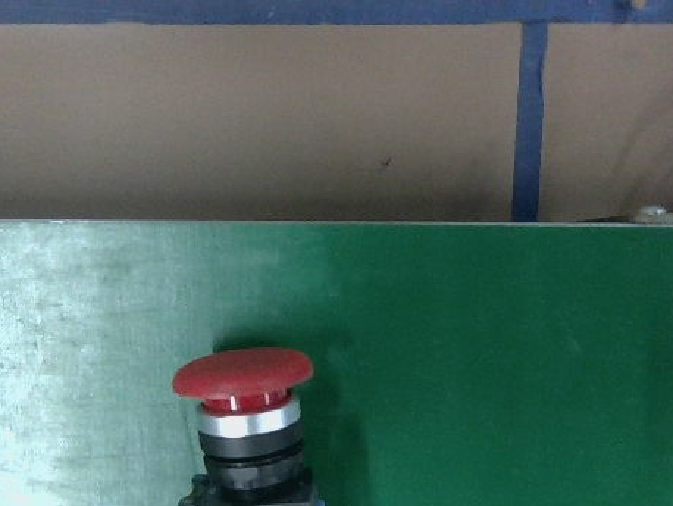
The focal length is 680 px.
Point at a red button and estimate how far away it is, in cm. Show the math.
Position in the image: (241, 381)
Edge pixels: (174, 386), (310, 375)
Apparent size = sqrt((310 - 174)**2 + (386 - 375)**2) = 136 px
True size ~ 3.8 cm
Distance from the camera = focal length * true size / apparent size = 680 * 3.8 / 136 = 19.0 cm
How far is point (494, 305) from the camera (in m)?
0.205
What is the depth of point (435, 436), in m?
0.212
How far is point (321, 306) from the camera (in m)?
0.207
